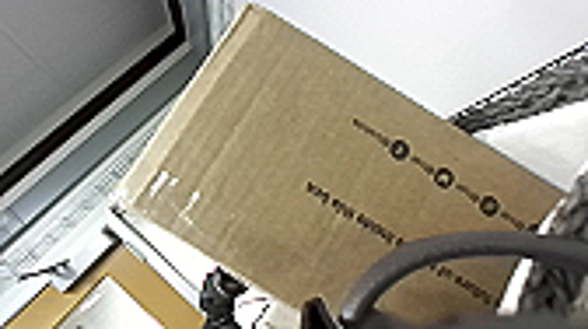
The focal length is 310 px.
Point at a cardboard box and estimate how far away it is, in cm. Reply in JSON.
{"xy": [302, 173], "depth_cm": 14.6}
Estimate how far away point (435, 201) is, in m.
0.152
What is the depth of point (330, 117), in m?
0.149
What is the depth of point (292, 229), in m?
0.144
